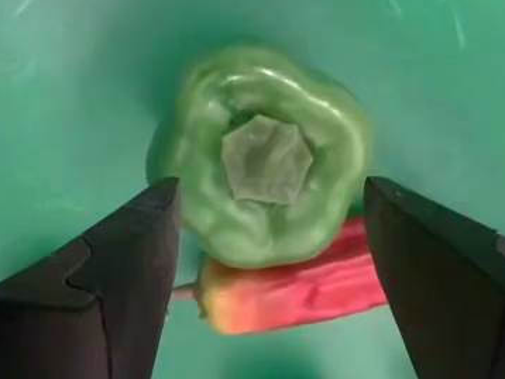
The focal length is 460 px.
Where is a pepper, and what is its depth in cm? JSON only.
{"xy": [268, 148], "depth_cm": 14.7}
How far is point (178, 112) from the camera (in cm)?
14.8
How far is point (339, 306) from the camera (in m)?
0.21
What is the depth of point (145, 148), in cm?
21.6
